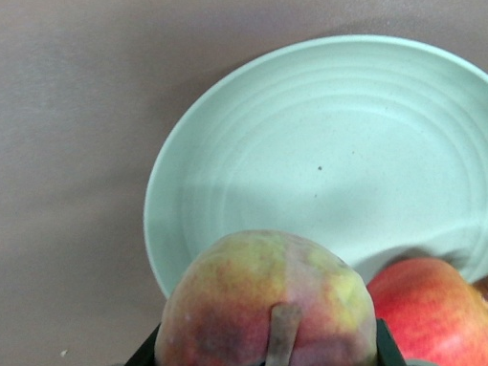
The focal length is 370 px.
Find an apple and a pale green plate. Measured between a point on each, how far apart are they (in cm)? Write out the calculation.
Apple: at (266, 338), depth ≈ 10.8 cm
Pale green plate: at (376, 147), depth ≈ 20.9 cm
Gap in the image plane ≈ 8.8 cm
Depth gap = 20.9 − 10.8 = 10.1 cm
Distance = √(gap in the image plane² + depth gap²) = √(8.8² + 10.1²) = 13.4 cm
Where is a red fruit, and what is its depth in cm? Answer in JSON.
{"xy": [435, 313], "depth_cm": 19.4}
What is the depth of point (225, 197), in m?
0.221
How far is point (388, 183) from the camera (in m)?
0.219
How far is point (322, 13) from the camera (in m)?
0.181
